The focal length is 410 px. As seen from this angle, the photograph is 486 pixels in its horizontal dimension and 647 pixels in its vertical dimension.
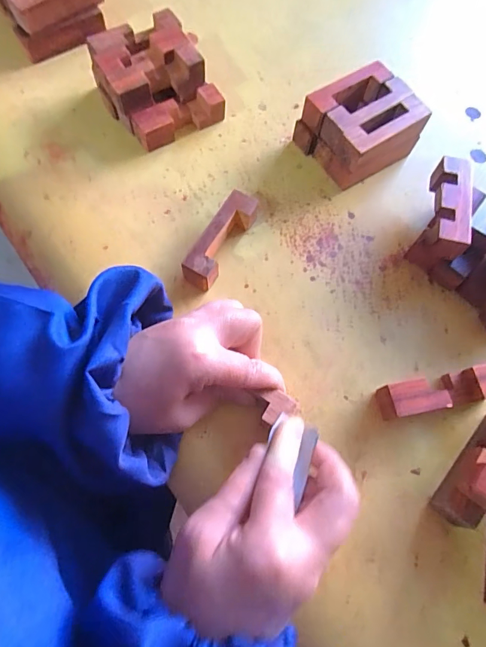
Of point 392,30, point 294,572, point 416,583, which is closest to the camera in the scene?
point 294,572

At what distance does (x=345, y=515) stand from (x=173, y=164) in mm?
287

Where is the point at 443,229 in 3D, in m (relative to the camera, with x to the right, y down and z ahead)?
(0.136, -0.063, 0.279)

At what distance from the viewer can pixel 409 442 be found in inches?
10.71

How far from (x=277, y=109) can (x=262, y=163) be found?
61mm

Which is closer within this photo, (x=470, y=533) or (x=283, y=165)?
(x=470, y=533)

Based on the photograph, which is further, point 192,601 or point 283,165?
point 283,165

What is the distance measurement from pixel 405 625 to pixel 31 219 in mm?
371

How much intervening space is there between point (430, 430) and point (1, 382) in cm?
26.2

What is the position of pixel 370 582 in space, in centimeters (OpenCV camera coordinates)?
(7.6, 15.4, 24.3)

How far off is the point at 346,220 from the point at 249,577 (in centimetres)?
26.0

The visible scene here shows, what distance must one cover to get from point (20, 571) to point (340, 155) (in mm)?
333

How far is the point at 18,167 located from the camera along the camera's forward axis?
330mm

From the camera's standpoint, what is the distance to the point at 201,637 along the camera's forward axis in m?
0.181

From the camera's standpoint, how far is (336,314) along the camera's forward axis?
303 millimetres

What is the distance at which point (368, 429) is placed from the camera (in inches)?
10.77

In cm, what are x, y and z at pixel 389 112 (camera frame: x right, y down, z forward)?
(11.3, -16.3, 31.7)

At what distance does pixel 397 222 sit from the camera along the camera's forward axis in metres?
0.334

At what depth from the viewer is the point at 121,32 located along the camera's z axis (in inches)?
12.81

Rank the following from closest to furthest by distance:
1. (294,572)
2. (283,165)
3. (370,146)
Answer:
(294,572), (370,146), (283,165)

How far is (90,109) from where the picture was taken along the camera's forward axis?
35.4 cm

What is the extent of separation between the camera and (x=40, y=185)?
1.068ft

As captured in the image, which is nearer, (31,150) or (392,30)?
(31,150)
